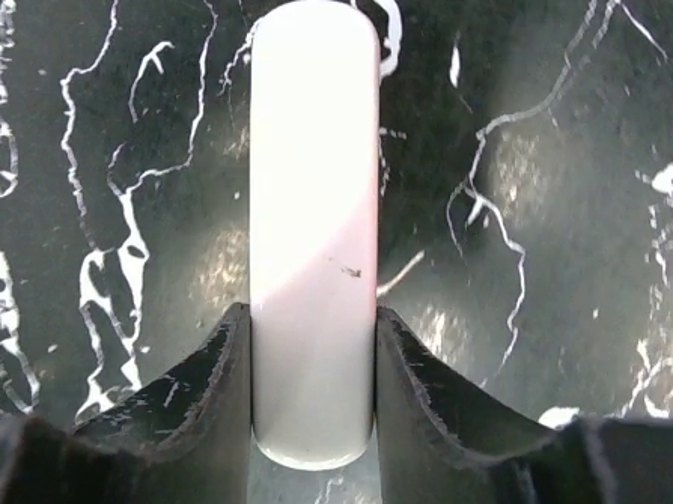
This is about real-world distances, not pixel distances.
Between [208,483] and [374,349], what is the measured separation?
5.5cm

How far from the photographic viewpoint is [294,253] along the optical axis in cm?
12.6

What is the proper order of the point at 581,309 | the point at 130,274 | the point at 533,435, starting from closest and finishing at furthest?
the point at 533,435, the point at 581,309, the point at 130,274

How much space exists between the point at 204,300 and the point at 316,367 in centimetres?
8.7

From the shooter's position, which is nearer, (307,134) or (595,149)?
(307,134)

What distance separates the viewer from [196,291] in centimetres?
20.4

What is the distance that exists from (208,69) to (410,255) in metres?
0.09

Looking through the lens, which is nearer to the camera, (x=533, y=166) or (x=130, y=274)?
(x=533, y=166)

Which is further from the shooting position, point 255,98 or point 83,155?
point 83,155

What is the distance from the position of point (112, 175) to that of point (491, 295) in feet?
0.43

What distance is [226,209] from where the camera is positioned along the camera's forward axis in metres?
0.19

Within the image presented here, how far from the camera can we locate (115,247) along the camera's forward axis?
204 millimetres

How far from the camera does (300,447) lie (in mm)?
132

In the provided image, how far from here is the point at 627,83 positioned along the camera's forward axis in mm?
161

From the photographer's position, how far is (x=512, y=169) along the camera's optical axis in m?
0.17

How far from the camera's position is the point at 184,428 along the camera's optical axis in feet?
0.25

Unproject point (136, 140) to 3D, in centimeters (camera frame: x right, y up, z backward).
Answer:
(-6.6, 3.6, -19.1)

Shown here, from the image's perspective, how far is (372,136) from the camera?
0.13m

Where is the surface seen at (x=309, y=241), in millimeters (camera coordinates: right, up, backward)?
(-6, 2, -125)

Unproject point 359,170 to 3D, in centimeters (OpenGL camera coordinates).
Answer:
(0.5, 1.7, -12.4)

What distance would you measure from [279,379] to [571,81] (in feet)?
0.37

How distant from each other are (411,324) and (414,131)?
0.06 metres

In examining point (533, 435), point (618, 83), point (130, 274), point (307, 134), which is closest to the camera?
point (533, 435)
